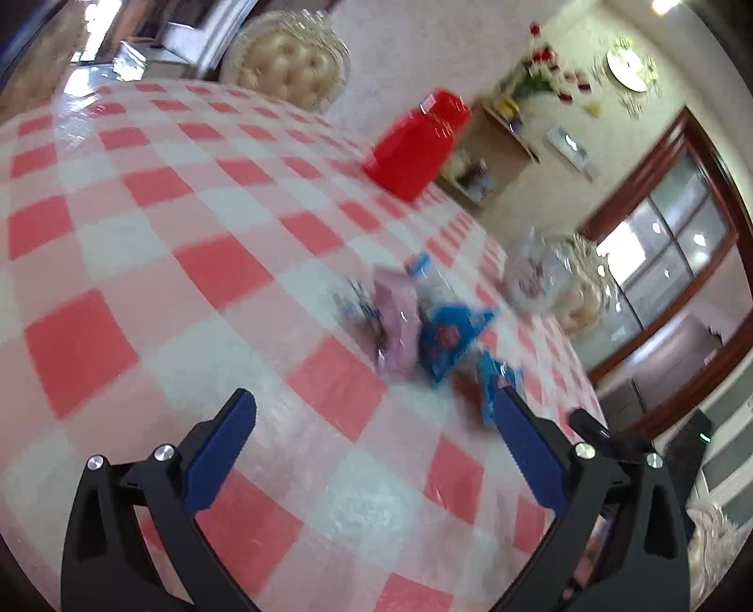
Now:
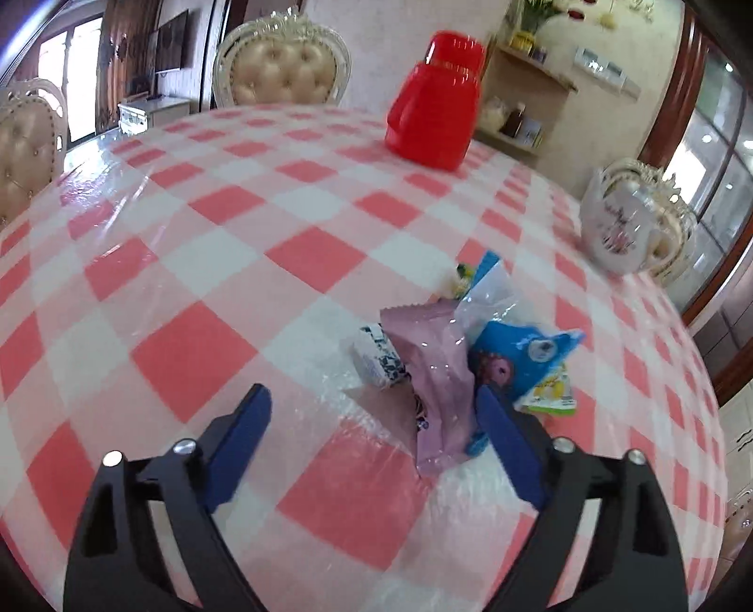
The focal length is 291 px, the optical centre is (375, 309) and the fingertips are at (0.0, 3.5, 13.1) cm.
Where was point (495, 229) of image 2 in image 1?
[433, 254]
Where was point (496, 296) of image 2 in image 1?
[437, 281]
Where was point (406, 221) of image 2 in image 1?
[370, 228]
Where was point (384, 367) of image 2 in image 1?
[360, 307]
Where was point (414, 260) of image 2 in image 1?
[374, 255]
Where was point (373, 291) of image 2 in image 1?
[347, 266]
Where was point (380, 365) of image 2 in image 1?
[358, 306]
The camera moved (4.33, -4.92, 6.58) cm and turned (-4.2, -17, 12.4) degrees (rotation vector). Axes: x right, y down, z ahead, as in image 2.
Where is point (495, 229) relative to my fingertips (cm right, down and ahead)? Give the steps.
Match in image 1: (433, 254)
Lens distortion: too large to triangulate
Depth ≈ 31.7 cm
Right of the camera ≈ 14.4 cm
Down from the camera ≈ -9.5 cm
From the fingertips = (right, down, depth) − fingertips = (14.4, -9.5, 31.7) − (0.0, 3.5, 13.1) = (14.4, -13.0, 18.6) cm
Would closing now pinch that exact spot? no
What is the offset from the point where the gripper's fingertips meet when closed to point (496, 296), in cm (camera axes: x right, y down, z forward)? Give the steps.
Match in image 1: (437, 281)
Lens distortion: small
With the camera's turn undone = (437, 281) rotated by (4.2, 17, -12.4) degrees = (526, 230)
Disparity in y = 230 − 296 = -66 px
Pixels from centre = 230 − 309 = -79 px
Depth = (focal length × move down − pixels from centre × move ahead) ÷ disparity = (291 × (-4.92) − (-79) × 6.58) ÷ (-66) = (-1431.72 − (-519.82)) ÷ (-66) = -911.9 ÷ (-66) = 13.8 cm
Right of the camera ≈ 6.1 cm
Down from the camera ≈ -0.7 cm
From the fingertips = (right, down, depth) − fingertips = (6.1, -0.7, 13.8) − (0.0, 3.5, 13.1) = (6.1, -4.2, 0.7) cm
Would closing now pinch that exact spot? no
